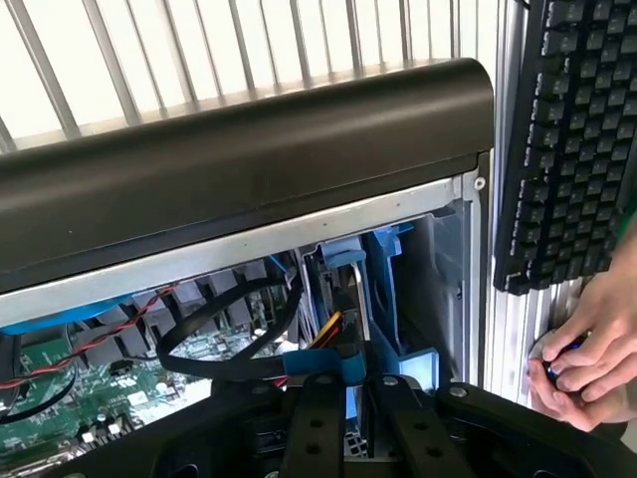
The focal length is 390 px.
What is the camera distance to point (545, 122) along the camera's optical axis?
30.7cm

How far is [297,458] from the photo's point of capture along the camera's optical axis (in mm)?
72

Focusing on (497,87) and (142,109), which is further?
(497,87)

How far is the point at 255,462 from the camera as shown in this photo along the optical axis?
101mm

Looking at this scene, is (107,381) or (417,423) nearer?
(417,423)

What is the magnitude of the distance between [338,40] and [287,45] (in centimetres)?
3.7

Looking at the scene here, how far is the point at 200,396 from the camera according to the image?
13.28 inches

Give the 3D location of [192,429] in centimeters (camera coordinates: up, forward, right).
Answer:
(-4.0, 8.4, -2.7)

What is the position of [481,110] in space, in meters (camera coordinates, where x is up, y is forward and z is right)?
(0.047, 0.136, 0.057)

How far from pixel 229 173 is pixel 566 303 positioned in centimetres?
46.1

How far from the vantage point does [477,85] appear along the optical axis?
13.5 centimetres

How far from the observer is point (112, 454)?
0.075 m

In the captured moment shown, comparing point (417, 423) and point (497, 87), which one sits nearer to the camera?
point (417, 423)

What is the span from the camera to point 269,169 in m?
0.125

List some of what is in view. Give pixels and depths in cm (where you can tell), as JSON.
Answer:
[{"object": "disk", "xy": [348, 330]}, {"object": "black keyboard", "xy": [577, 130], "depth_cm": 31.6}]

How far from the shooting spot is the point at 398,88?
13.2 centimetres

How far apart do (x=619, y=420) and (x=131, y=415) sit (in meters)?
0.519

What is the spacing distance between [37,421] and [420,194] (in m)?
0.351
